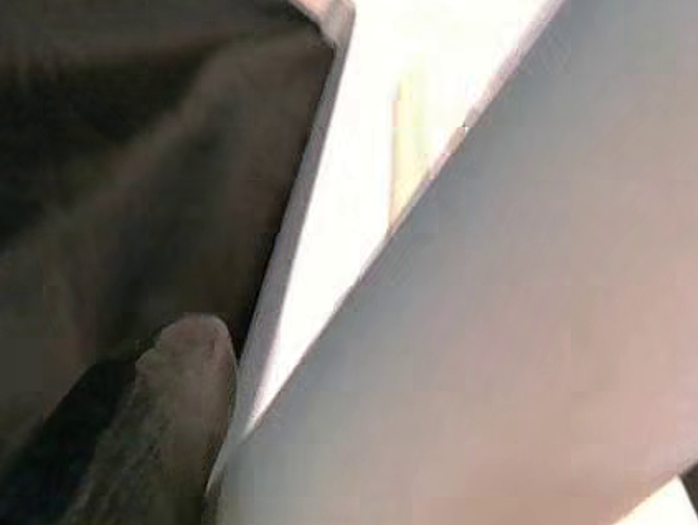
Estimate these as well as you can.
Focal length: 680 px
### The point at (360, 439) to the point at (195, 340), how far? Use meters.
That's roughly 0.03 meters.

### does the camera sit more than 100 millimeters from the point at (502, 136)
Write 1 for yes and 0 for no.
0

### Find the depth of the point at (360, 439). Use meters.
Somewhere near 0.07 meters.

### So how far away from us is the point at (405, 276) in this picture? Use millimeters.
The camera is 66 millimeters from the point at (405, 276).

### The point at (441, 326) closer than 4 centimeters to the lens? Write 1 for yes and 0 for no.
0

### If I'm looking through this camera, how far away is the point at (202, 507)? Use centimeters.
Around 8 centimeters.

